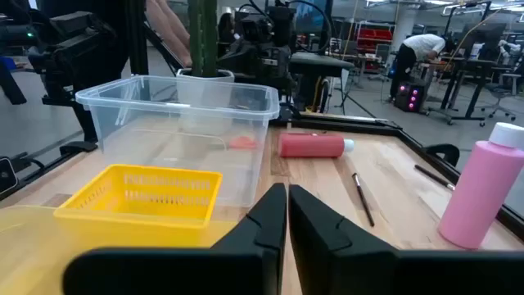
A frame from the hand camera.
Splitting the image with a vertical line between the pink bottle @ [495, 162] and the red bottle @ [299, 144], is the pink bottle @ [495, 162] in the right or left part?
A: left
B: right
Answer: B: right
Towing the red bottle @ [299, 144] and the pink bottle @ [495, 162] away from the lens together, is the pink bottle @ [495, 162] the trailing one?
A: yes
B: no
Answer: A: yes
Poking the pink bottle @ [495, 162] so it moves toward the image's vertical centre line: right or left side?
A: right
B: left
Answer: A: right
